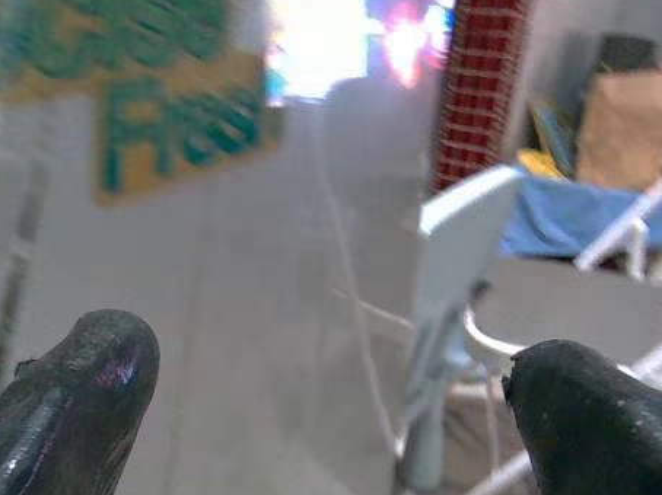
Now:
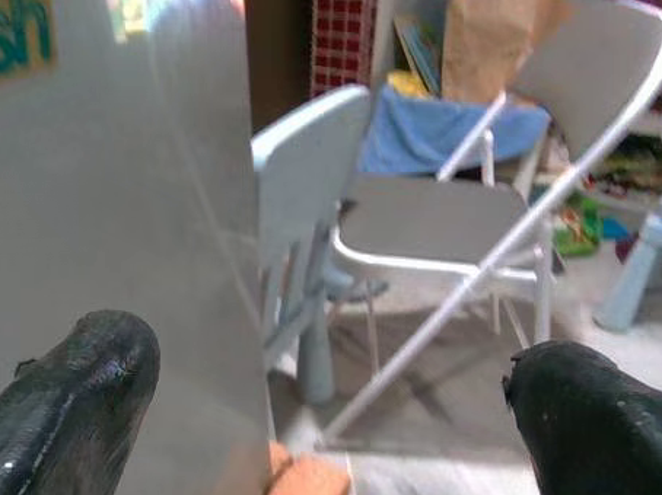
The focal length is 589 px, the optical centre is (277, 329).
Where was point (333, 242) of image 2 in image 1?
[465, 325]
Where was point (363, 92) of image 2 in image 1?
[516, 173]
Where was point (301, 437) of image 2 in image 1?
out of view
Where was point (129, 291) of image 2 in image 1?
[296, 379]
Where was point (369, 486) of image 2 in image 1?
out of view
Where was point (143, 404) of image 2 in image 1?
on the gripper
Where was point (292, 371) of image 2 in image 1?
[399, 452]
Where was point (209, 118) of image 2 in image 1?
[391, 200]
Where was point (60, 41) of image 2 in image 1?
[287, 121]
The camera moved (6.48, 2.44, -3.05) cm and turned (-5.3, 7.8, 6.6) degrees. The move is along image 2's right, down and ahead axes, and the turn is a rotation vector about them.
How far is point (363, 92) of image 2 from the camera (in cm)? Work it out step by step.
Match in image 1: (516, 173)
Lens distortion: small
Without the rotation = (516, 173) rotated by (5.3, -7.8, -6.6) degrees = (411, 99)
Shift in x = 411 - 363 = 48 px
Pixels from centre = 411 - 277 = 134 px
Depth = (focal length · move right - pixels from centre · move ahead) / shift = (589 · 6.48 - 134 · (-3.05)) / 48 = (3816.72 - (-408.7)) / 48 = 4225.42 / 48 = 88.0 cm
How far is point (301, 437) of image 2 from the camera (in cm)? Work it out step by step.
Match in image 1: out of view, so can't triangulate
Depth by eye ≈ 108.9 cm
